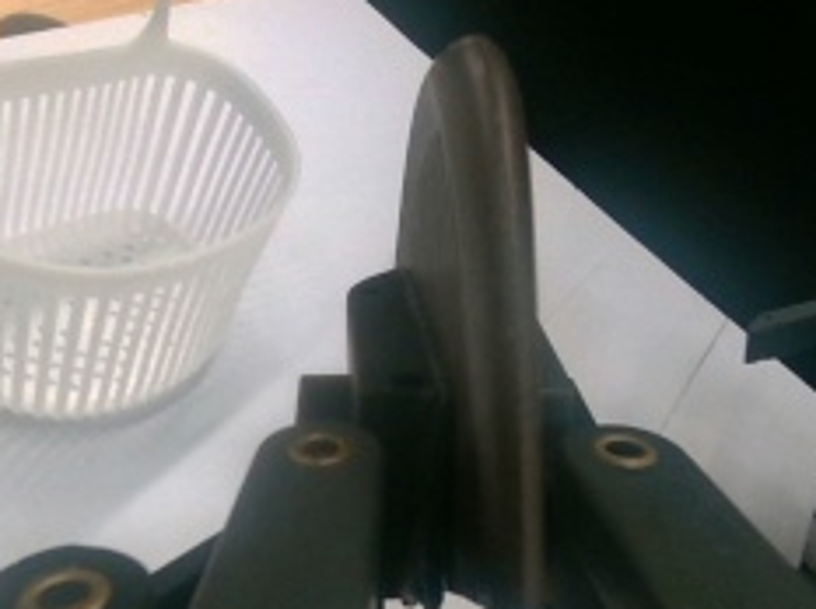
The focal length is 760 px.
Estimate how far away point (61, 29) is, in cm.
40.8
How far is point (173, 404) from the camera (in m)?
0.31
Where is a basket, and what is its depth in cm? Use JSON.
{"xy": [85, 173], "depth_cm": 30.6}
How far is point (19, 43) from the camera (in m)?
0.39
